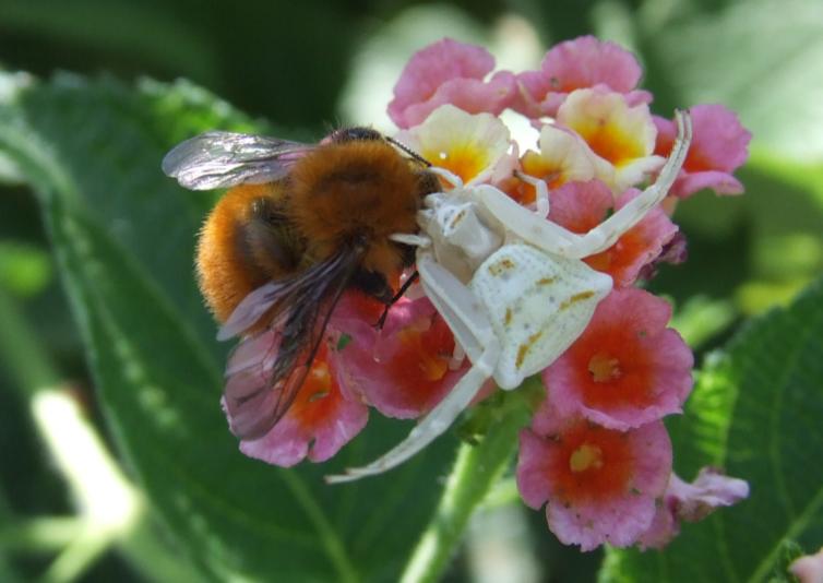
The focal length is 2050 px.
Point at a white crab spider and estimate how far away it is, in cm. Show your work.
Pixel: (510, 285)
Edge pixels: (340, 482), (680, 111)
Size in pixels = sqrt((680 - 340)^2 + (482 - 111)^2) = 503 px
Real size: about 2.6 cm
Distance = focal length * real size / size in pixels = 2050 * 2.6 / 503 = 10.6 cm
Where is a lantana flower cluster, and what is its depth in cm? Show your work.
Pixel: (627, 329)
Edge pixels: (552, 530), (557, 45)
Size in pixels = sqrt((557 - 552)^2 + (530 - 45)^2) = 485 px
Real size: about 2.5 cm
Distance = focal length * real size / size in pixels = 2050 * 2.5 / 485 = 10.6 cm
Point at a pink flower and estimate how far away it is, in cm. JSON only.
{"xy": [593, 477], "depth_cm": 10.7}
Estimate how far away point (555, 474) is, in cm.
10.7
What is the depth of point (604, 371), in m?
0.108
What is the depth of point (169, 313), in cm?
13.9
